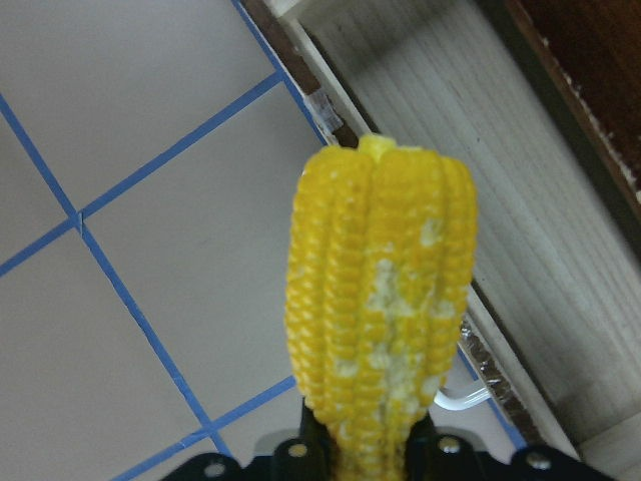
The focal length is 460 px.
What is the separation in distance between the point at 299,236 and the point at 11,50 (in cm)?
46.5

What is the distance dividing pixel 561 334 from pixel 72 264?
16.65 inches

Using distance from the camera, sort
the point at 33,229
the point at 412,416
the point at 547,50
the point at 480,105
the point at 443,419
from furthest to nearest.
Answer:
the point at 33,229, the point at 443,419, the point at 480,105, the point at 547,50, the point at 412,416

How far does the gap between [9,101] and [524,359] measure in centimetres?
49.8

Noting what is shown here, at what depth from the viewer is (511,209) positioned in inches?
11.06

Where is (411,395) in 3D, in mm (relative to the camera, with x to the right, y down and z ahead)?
(23, 41, 124)

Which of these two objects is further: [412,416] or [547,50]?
[547,50]

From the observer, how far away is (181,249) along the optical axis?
43.6 centimetres

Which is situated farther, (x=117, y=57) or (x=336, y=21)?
(x=117, y=57)

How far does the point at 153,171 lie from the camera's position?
0.433 meters

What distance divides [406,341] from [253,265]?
322mm

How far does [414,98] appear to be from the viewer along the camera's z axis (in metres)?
0.282

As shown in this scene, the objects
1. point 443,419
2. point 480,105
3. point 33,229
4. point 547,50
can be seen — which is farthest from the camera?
point 33,229

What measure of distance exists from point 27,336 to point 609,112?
20.15 inches

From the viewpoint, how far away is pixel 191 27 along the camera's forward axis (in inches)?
16.51

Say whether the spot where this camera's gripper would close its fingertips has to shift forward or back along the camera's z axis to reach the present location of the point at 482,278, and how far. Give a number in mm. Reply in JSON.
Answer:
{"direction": "forward", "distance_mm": 128}

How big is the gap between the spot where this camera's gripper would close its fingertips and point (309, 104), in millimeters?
140

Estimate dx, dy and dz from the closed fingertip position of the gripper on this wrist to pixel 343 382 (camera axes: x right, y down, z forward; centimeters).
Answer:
(-0.7, -2.1, -3.9)

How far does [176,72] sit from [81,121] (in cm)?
10.3

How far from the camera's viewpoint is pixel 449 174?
11.7 cm

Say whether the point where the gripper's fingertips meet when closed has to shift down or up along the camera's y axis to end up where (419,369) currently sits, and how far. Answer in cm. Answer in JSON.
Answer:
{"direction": "up", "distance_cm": 2.4}

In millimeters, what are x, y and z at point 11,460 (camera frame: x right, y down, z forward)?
(-318, 223, 471)

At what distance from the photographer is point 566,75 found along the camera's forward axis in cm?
19.2

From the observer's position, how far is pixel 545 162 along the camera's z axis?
10.83 inches

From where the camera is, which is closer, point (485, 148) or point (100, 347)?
point (485, 148)

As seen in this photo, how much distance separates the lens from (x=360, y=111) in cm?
27.8

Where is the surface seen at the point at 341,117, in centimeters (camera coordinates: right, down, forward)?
(0.9, -6.0, 22.2)
